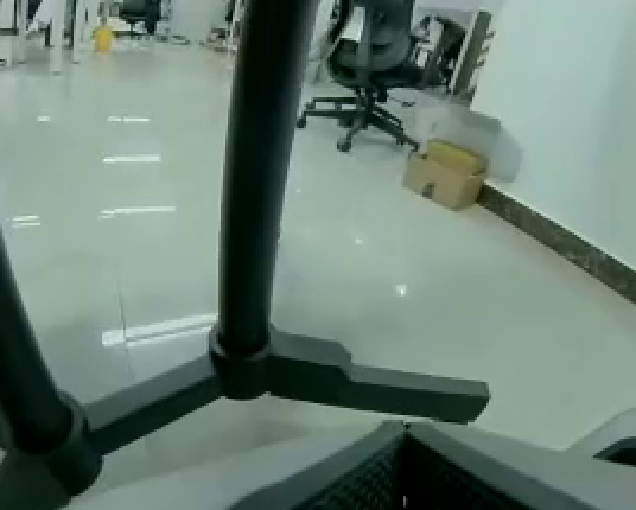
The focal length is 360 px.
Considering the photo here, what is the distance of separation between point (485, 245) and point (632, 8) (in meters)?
0.91

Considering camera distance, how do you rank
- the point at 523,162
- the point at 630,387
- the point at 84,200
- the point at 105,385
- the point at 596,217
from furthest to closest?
the point at 523,162 > the point at 596,217 > the point at 84,200 > the point at 630,387 > the point at 105,385

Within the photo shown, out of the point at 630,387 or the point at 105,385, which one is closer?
the point at 105,385

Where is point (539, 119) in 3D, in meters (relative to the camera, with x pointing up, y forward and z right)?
(0.487, 1.055, 0.762)

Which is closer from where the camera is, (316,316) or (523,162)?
(316,316)

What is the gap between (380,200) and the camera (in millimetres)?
1153

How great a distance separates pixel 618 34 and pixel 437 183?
2.628 ft

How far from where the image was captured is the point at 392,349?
56.4cm

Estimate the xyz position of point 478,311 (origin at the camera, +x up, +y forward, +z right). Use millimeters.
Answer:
(-123, 697, 334)

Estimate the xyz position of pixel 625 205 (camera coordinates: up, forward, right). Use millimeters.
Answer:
(158, 846, 936)

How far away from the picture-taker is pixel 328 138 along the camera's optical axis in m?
1.72

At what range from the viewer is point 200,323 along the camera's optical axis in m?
0.55

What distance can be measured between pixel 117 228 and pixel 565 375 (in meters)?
0.94

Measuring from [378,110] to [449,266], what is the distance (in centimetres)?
121.4

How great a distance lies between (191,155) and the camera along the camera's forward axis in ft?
3.84

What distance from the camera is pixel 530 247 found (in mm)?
1063

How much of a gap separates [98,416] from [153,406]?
0.148 feet

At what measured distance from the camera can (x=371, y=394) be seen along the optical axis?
35.4 centimetres

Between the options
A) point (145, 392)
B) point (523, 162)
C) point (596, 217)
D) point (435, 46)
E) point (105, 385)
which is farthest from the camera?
point (435, 46)

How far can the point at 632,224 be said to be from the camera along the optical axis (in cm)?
83.4

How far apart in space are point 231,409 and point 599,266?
3.770 feet

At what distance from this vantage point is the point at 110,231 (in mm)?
715
